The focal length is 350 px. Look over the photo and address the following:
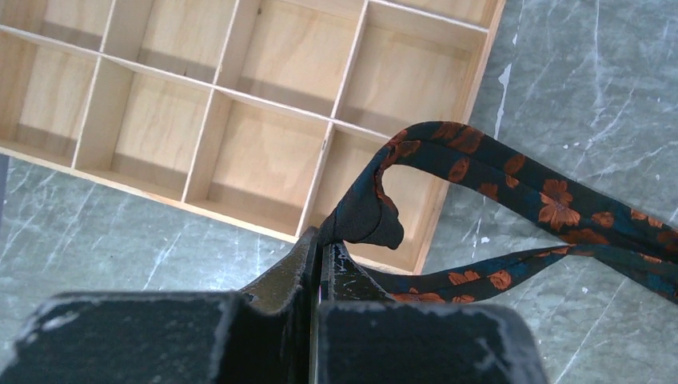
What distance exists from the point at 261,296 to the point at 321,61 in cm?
30.8

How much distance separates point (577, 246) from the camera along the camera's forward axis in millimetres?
338

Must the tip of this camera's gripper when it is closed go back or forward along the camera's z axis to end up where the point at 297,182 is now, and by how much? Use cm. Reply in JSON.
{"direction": "forward", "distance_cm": 20.1}

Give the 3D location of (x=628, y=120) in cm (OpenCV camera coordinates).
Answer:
(28.5, -7.2, 33.5)

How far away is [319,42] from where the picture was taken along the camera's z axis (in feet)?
1.12

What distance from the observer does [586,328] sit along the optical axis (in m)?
0.34

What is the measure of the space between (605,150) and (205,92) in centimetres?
40.4

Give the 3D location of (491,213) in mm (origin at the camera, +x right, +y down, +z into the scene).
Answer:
(154, 19, 345)

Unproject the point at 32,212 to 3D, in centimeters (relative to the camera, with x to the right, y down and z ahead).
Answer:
(-33.3, 2.0, 37.1)

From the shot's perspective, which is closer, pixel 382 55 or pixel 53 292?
pixel 382 55

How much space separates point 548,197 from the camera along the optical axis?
33.3 cm

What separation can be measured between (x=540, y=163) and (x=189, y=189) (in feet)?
1.11

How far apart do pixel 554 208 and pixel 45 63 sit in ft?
1.77

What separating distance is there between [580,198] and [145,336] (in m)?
0.39

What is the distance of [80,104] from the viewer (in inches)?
14.15

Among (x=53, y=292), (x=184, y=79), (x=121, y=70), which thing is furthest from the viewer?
(x=53, y=292)

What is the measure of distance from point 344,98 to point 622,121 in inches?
10.80

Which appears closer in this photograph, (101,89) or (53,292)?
(101,89)

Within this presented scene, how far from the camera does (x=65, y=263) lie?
37.1 cm

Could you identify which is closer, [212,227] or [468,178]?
[468,178]

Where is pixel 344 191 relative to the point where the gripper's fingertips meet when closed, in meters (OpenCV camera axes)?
(0.013, -0.020, 0.200)

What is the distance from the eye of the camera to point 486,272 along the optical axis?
1.101 feet

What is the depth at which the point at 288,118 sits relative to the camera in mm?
348

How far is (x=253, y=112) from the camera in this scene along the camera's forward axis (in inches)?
13.76

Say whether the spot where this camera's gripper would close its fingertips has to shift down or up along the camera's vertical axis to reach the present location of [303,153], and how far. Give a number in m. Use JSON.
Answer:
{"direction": "up", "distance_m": 0.059}

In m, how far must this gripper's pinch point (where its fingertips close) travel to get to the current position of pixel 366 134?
0.18

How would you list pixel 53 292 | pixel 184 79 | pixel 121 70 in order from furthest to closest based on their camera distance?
pixel 53 292, pixel 121 70, pixel 184 79
